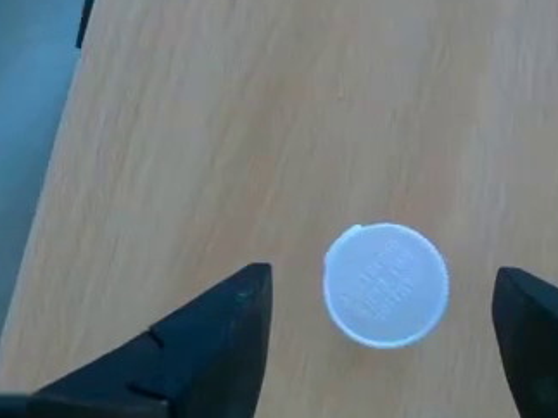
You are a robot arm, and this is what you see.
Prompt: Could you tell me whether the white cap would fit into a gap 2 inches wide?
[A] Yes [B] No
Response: [A] Yes

